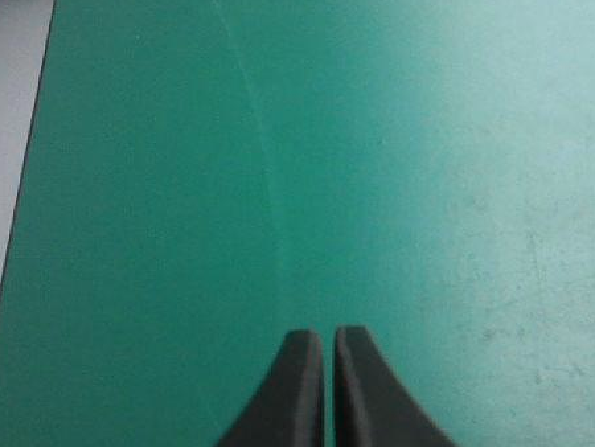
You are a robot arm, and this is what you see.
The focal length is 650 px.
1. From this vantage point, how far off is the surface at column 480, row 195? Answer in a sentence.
The camera sees the surface at column 480, row 195 at a depth of 39.5 cm.
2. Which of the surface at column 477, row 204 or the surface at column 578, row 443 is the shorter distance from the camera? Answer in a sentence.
Looking at the surface at column 477, row 204 and the surface at column 578, row 443, what sits nearer the lens is the surface at column 578, row 443.
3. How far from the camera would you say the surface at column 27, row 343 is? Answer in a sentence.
The camera sees the surface at column 27, row 343 at a depth of 43.3 cm.
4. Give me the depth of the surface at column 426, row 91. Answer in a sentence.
Seen from the camera, the surface at column 426, row 91 lies at a depth of 42.7 cm.
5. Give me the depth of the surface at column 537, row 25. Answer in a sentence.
In this image, the depth of the surface at column 537, row 25 is roughly 42.3 cm.
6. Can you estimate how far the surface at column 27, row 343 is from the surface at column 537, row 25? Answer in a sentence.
A string stretched from the surface at column 537, row 25 to the surface at column 27, row 343 would measure 39.1 cm.
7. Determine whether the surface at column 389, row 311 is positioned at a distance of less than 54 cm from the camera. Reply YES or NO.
YES
